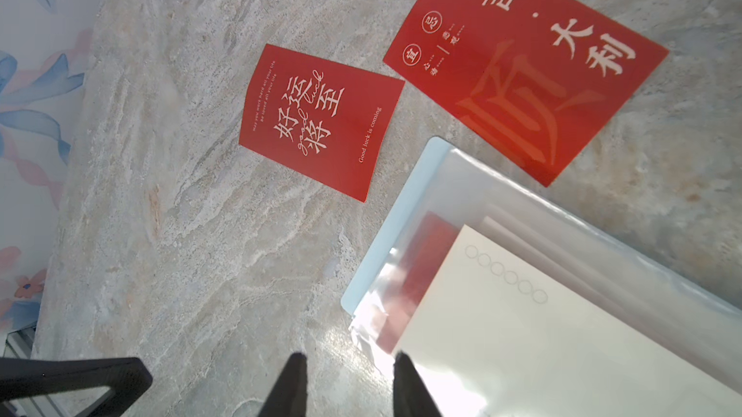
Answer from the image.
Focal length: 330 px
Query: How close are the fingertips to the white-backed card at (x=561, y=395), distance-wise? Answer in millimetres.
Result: 149
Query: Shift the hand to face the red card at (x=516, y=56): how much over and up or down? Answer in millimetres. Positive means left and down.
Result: [-104, -63]
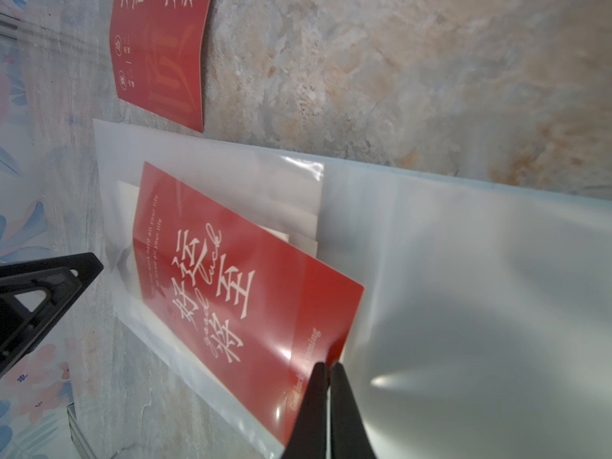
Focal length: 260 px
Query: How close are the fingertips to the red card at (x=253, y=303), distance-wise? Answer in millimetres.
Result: 47
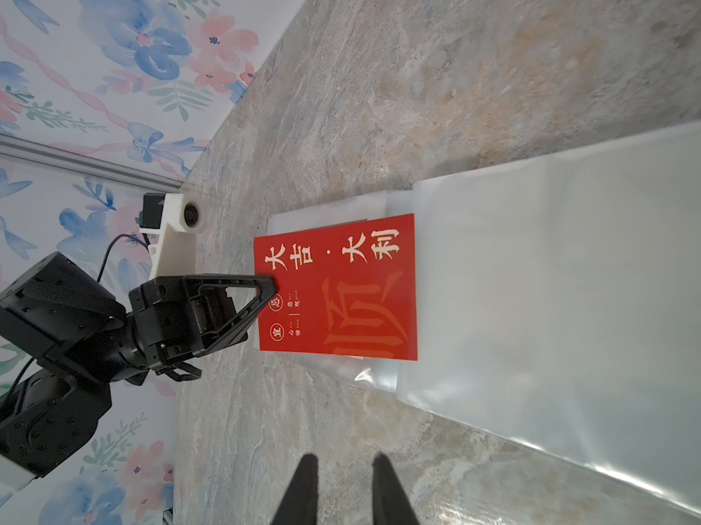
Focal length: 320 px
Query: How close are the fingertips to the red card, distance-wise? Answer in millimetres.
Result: 160
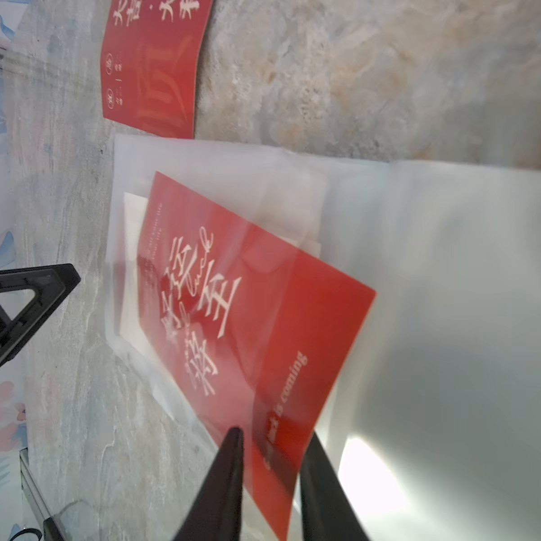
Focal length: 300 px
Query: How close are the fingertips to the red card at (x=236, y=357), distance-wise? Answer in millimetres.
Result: 30
